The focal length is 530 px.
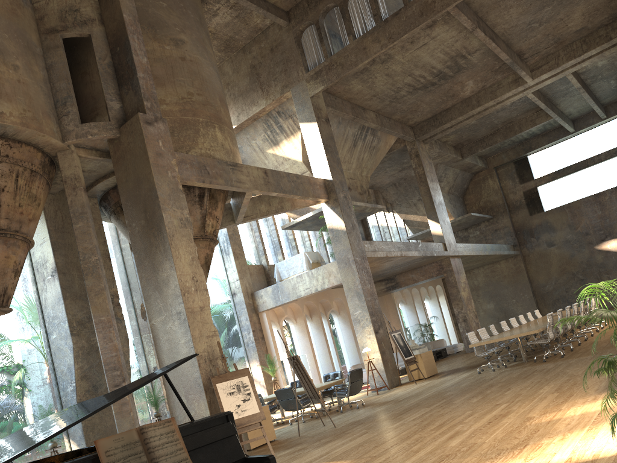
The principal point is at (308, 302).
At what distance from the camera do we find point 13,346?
39894 millimetres

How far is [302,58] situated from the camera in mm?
15691

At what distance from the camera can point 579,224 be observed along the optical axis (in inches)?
1047

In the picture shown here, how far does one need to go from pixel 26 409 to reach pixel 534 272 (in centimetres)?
3907

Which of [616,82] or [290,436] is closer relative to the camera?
[290,436]

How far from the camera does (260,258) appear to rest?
19.2m

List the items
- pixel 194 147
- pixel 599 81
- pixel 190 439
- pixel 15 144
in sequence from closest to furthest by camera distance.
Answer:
1. pixel 190 439
2. pixel 15 144
3. pixel 194 147
4. pixel 599 81

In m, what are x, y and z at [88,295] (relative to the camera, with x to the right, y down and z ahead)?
(-4.01, -0.15, 9.67)

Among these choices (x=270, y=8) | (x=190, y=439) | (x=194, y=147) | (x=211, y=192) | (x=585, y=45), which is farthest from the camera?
(x=585, y=45)

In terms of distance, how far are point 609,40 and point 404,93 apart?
665cm

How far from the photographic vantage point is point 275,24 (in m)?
16.2

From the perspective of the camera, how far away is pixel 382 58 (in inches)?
614

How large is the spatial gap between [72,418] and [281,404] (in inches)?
405

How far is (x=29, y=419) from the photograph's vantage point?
4186cm

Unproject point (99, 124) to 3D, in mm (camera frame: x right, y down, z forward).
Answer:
(-3869, -3309, 9813)

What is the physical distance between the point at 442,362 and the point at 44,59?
15.5 meters

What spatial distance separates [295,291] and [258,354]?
8.32 feet

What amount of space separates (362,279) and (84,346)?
24.8 ft

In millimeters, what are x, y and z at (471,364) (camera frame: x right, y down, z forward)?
(4870, 1830, 15823)

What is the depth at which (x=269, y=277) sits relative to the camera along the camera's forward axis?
750 inches

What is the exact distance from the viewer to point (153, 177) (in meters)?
9.46

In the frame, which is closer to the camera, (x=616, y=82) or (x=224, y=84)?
(x=224, y=84)
